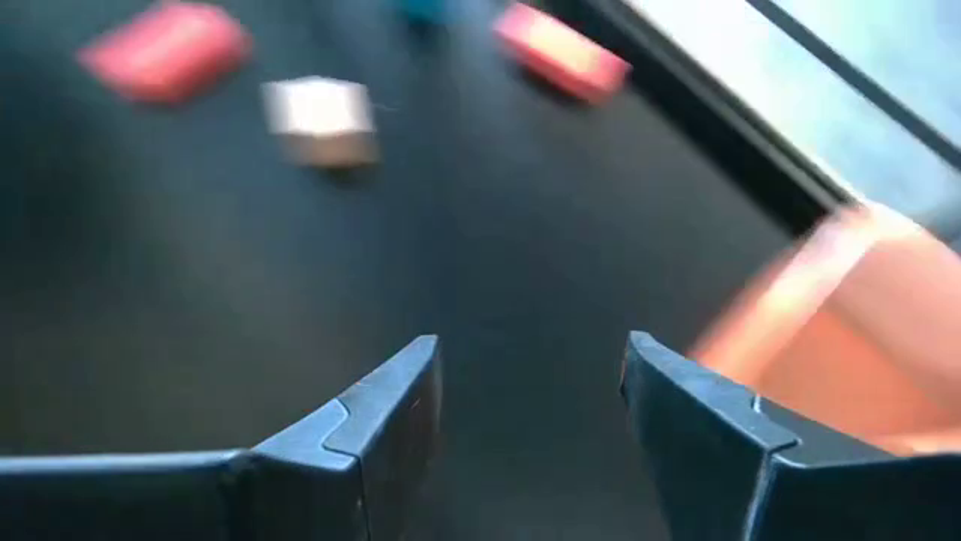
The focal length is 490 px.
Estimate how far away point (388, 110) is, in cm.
28.7
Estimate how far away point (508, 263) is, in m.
0.264
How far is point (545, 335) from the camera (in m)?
0.253
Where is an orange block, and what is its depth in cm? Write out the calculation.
Position in the image: (551, 50)
Edge pixels: (545, 76), (573, 30)
Apparent span = √((573 − 545)² + (76 − 30)²) = 54 px
Physical span ≈ 3.2 cm
Distance from the camera = focal length × physical span ÷ apparent span = 490 × 3.2 ÷ 54 = 29.0 cm
